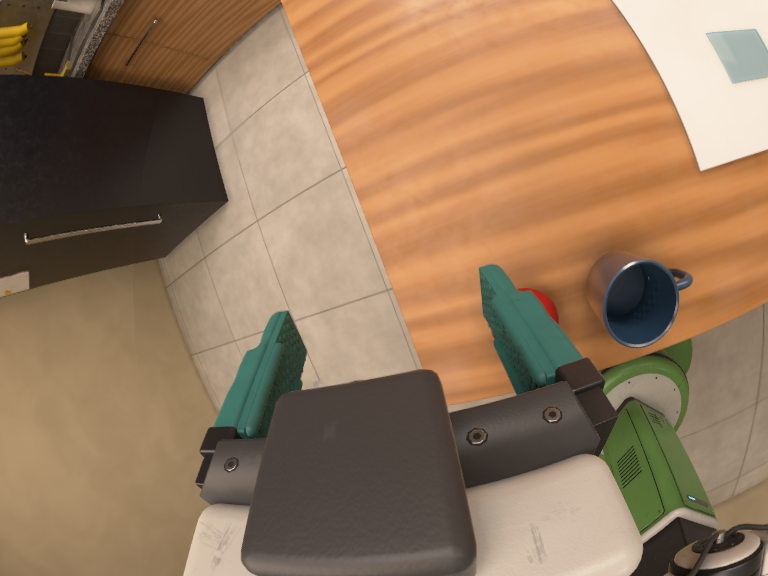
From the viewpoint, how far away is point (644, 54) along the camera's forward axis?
0.759ft

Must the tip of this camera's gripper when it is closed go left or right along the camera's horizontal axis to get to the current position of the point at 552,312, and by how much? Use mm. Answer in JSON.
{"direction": "right", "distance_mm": 185}

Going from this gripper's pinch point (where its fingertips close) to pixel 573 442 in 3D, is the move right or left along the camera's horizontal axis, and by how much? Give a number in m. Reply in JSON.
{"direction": "right", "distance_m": 0.038}

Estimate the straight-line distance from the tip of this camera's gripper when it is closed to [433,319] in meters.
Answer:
0.282

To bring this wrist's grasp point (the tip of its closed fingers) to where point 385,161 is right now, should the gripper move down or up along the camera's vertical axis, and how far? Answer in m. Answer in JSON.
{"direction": "up", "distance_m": 0.182}

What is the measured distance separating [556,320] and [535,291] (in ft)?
0.136

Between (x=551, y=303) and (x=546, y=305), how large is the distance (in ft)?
0.051

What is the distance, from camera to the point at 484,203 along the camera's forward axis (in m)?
0.370

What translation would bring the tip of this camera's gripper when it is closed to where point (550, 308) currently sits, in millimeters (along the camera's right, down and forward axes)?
(184, 11, 164)

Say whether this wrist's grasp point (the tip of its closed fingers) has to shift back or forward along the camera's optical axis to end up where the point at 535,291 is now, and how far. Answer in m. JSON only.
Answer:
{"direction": "forward", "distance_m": 0.180}

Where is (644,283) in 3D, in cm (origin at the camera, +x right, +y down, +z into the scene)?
(32.1, -0.6, 30.2)

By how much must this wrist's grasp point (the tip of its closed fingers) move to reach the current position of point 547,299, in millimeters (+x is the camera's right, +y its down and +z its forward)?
(184, 1, 173)

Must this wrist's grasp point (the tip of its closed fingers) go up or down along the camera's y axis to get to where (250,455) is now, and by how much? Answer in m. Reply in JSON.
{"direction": "down", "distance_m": 0.031}

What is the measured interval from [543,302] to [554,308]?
0.82 inches

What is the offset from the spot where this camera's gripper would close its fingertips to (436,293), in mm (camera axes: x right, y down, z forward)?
(68, -5, 263)

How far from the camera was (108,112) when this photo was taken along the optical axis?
3.389ft

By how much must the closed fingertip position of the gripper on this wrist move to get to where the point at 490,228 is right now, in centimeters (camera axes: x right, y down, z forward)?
(13.0, -8.5, 21.7)

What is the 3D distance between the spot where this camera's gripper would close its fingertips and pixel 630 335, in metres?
0.288

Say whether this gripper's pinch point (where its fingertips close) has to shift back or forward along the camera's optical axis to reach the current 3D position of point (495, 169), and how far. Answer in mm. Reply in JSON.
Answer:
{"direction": "forward", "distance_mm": 197}

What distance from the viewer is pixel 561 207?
1.095 ft
